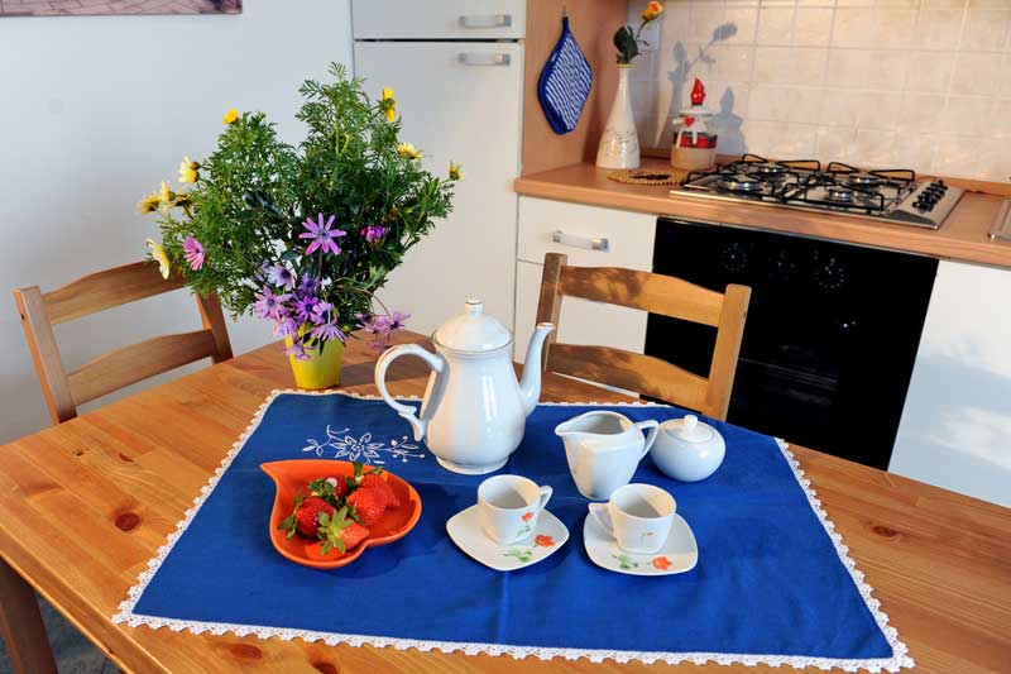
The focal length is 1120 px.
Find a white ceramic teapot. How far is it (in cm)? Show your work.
Location: (470, 391)
Edges: (458, 472), (483, 305)
Apparent size = √((483 - 458)² + (472 - 305)²) = 169 px
Actual size ≈ 20.3 cm
Depth = focal length · actual size / apparent size = 1120 · 20.3 / 169 = 134.5 cm
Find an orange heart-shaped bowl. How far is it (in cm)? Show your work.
Location: (336, 469)
Edges: (274, 503), (417, 522)
Apparent size = √((417 - 274)² + (522 - 503)²) = 144 px
Actual size ≈ 16.7 cm
Depth = focal length · actual size / apparent size = 1120 · 16.7 / 144 = 129.9 cm
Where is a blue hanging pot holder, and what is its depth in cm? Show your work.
Location: (565, 82)
Edges: (561, 133), (568, 17)
Apparent size = √((568 - 561)² + (133 - 17)²) = 116 px
Actual size ≈ 26.7 cm
Depth = focal length · actual size / apparent size = 1120 · 26.7 / 116 = 257.8 cm
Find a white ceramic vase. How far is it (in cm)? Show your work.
Location: (619, 128)
Edges: (617, 167), (626, 63)
Apparent size = √((626 - 617)² + (167 - 63)²) = 104 px
Actual size ≈ 24.4 cm
Depth = focal length · actual size / apparent size = 1120 · 24.4 / 104 = 262.8 cm
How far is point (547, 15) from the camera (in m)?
2.48
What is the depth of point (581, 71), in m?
2.64
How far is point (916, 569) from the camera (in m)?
1.23
